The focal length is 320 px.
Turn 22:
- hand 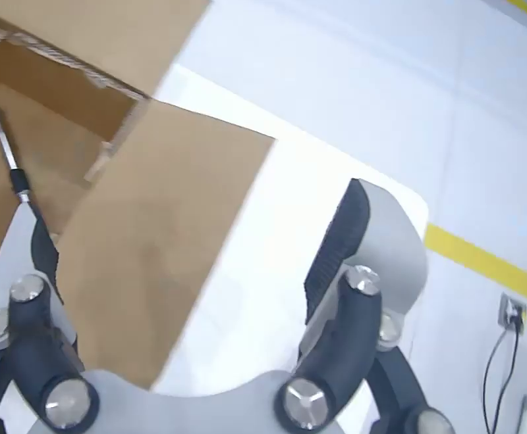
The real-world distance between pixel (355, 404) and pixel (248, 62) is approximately 115.8 cm.
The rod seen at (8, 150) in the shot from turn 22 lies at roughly 34.9 cm from the camera.
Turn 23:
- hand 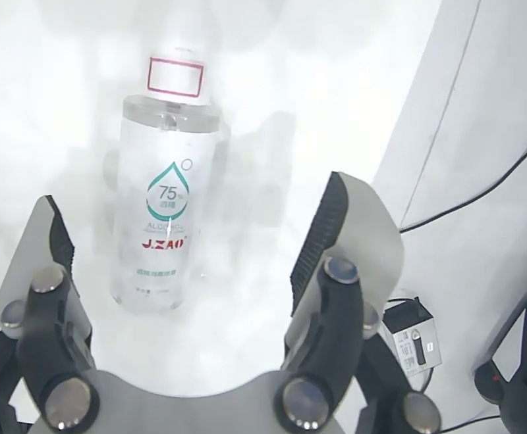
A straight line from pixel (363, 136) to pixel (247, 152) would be 6.1 cm long.
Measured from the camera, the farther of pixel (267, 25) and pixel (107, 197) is pixel (107, 197).
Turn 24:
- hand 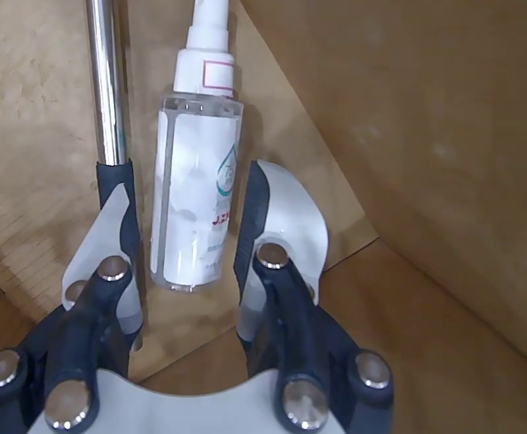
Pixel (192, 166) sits 13.7 cm from the camera.
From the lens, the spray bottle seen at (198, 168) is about 13.8 cm away.
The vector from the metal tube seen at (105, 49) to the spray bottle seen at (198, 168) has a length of 7.7 cm.
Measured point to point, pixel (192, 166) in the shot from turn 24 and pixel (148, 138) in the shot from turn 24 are 5.5 cm apart.
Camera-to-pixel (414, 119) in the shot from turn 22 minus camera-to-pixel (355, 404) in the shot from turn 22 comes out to 98.9 cm.
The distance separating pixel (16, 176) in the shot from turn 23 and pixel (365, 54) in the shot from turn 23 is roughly 18.2 cm.
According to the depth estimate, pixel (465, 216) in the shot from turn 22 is 140.8 cm from the camera.
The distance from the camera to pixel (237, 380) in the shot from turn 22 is 40.0 cm.
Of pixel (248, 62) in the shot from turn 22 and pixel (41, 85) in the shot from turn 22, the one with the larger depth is pixel (248, 62) in the shot from turn 22.
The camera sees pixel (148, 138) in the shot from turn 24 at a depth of 17.2 cm.
